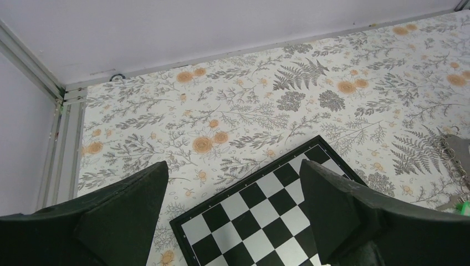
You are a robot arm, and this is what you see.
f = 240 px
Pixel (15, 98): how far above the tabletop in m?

Around 0.072 m.

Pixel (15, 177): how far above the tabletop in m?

Around 0.025 m.

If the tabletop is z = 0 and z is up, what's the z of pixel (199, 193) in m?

Around 0.000 m.

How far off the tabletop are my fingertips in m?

Around 0.281 m.

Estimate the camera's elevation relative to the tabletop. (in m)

Around 0.416 m.

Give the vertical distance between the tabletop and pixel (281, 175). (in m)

Around 0.021 m.

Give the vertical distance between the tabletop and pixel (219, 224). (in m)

Around 0.020 m.

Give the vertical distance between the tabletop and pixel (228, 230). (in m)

Around 0.021 m.

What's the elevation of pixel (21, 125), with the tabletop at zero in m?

Around 0.045 m.

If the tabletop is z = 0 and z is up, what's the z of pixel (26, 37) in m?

Around 0.126 m.

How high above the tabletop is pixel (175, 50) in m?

Around 0.026 m.

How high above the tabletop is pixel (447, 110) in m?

Around 0.000 m.

